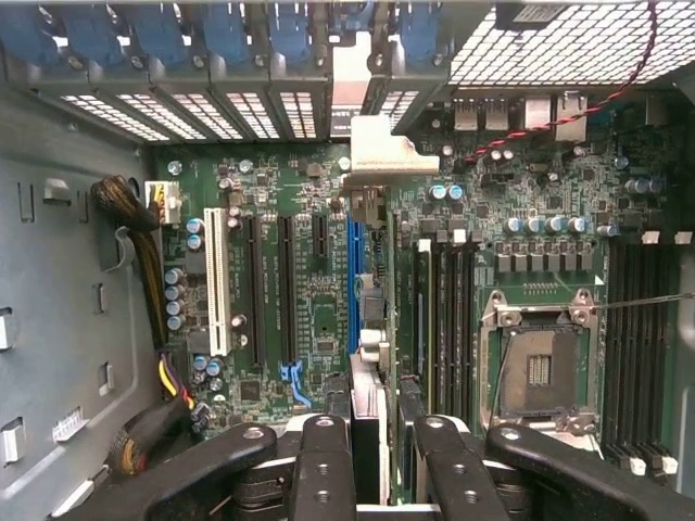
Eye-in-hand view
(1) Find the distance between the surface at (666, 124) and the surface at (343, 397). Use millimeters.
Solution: 240 mm
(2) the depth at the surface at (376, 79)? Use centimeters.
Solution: About 15.0 cm.
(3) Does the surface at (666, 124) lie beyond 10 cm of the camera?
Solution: yes
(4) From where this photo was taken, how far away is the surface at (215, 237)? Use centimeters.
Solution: About 24.2 cm from the camera.
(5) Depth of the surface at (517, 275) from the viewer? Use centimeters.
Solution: 26.4 cm.
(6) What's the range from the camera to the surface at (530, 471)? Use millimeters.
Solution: Depth: 94 mm.
